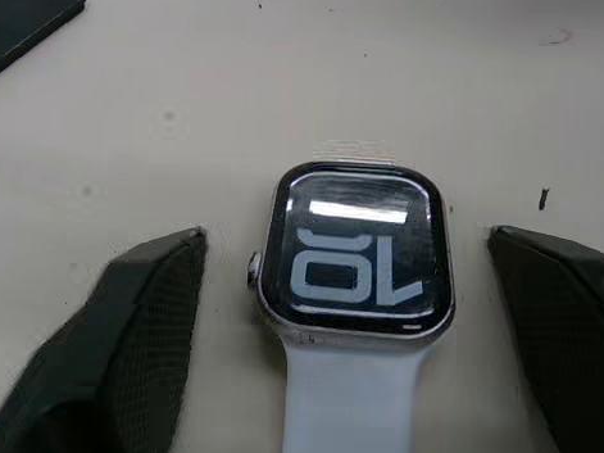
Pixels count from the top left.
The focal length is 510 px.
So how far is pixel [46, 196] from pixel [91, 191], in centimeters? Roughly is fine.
Just about 1 centimeter.

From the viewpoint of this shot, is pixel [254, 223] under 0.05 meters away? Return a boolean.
False

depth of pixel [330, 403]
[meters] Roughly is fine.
Pixel [330, 403] sits about 0.09 meters away.

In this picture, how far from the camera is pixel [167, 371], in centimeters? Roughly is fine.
Approximately 8 centimeters.

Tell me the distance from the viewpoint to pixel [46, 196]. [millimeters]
The depth is 116 millimeters.

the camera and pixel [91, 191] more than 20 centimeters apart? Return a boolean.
False

